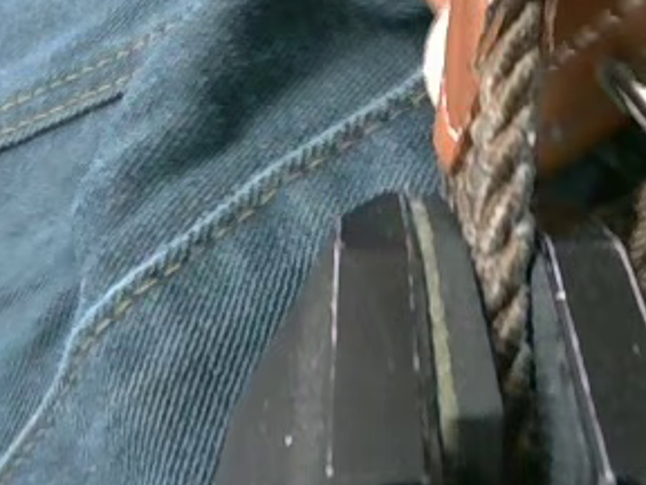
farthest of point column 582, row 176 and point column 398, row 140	point column 398, row 140
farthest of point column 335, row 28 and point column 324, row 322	point column 335, row 28
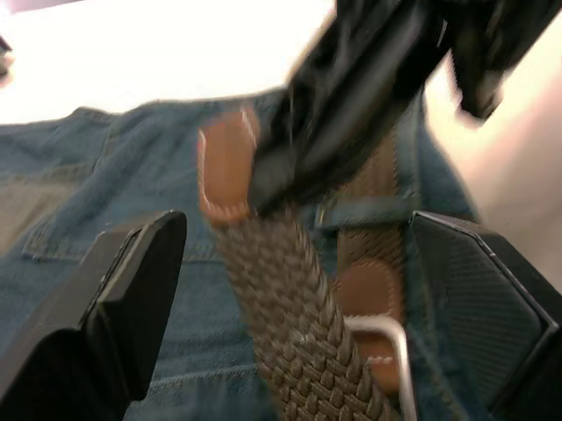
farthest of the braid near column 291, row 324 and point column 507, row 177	point column 507, row 177
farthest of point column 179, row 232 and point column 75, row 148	point column 75, row 148
